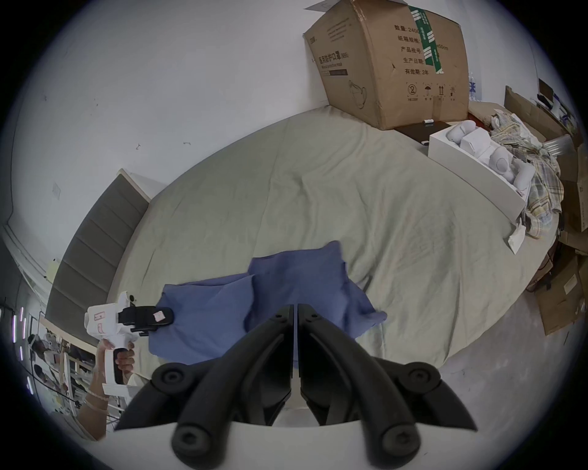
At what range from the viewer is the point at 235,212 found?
44.6cm

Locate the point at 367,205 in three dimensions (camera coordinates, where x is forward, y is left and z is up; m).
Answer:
(0.314, -0.141, 0.058)

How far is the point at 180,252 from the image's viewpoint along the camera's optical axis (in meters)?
0.438

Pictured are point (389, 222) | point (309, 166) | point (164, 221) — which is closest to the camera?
point (389, 222)

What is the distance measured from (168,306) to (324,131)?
75.5cm

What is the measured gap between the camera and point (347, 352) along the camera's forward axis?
0.191ft

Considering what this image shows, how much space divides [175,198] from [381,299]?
957mm

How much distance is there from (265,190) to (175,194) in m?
0.675

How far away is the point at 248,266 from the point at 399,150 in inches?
18.94

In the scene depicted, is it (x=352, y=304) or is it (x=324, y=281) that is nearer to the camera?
(x=352, y=304)

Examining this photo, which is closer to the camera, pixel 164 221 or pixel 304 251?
pixel 304 251

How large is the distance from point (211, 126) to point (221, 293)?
103.4 cm

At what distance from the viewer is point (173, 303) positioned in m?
0.325

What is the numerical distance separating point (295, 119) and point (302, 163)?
54.3 cm

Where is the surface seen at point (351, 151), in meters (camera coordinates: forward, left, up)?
(0.441, -0.164, 0.237)

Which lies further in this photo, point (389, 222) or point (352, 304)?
point (389, 222)

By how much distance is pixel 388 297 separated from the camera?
20.8cm

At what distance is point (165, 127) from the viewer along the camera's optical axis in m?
0.765

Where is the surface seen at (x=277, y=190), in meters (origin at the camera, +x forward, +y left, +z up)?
(0.439, 0.043, 0.117)

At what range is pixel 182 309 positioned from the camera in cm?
30.6

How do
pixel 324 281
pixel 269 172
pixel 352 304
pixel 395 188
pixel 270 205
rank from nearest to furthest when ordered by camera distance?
pixel 352 304 < pixel 324 281 < pixel 395 188 < pixel 270 205 < pixel 269 172

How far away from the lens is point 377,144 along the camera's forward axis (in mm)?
430

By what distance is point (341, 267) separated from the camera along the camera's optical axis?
0.257 meters
